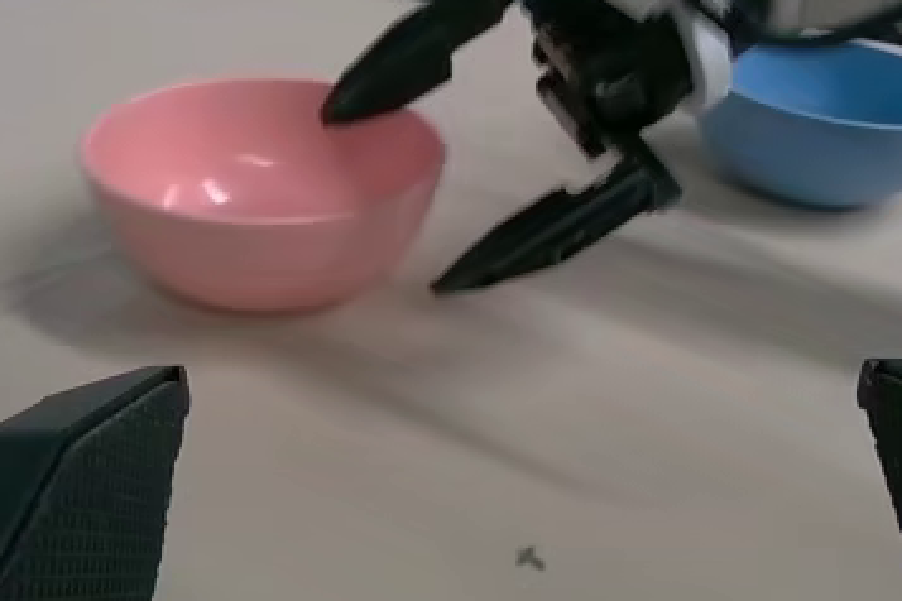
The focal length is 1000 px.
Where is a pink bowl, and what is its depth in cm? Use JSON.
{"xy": [264, 188], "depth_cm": 40.3}
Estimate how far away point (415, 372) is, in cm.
33.4
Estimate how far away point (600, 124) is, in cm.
32.6
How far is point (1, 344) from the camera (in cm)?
34.0
